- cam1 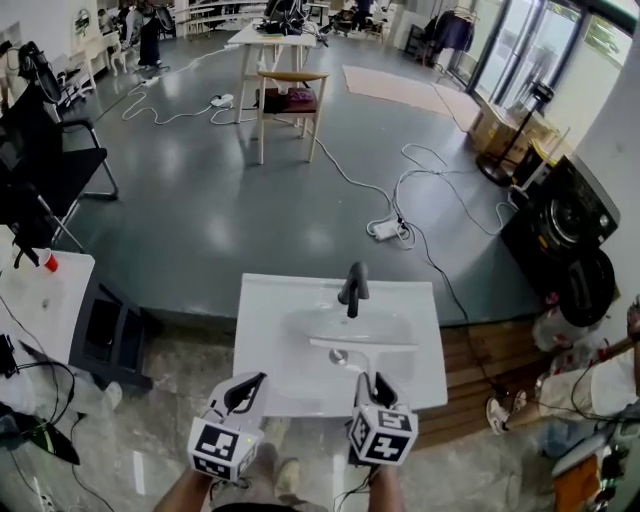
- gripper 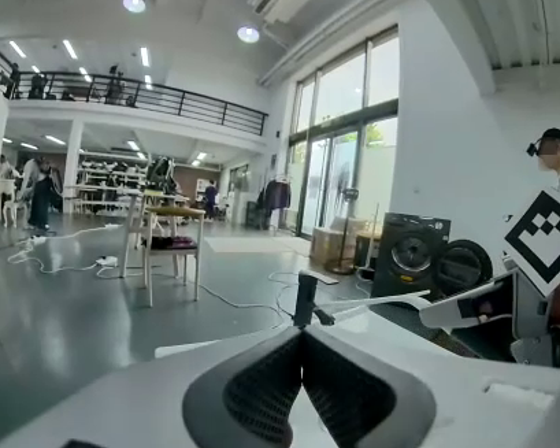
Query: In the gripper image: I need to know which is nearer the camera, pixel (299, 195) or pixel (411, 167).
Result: pixel (411, 167)
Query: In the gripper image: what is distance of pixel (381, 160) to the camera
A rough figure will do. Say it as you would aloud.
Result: three hundred centimetres
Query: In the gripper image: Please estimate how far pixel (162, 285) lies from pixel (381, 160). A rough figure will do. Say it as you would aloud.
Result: three hundred thirty-one centimetres
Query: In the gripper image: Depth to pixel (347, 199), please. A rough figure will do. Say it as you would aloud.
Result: two hundred fifty-two centimetres
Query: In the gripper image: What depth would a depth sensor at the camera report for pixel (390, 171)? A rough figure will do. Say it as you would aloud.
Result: two hundred eighty-five centimetres
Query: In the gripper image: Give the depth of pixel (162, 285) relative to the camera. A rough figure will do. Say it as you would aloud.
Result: one hundred sixty-two centimetres
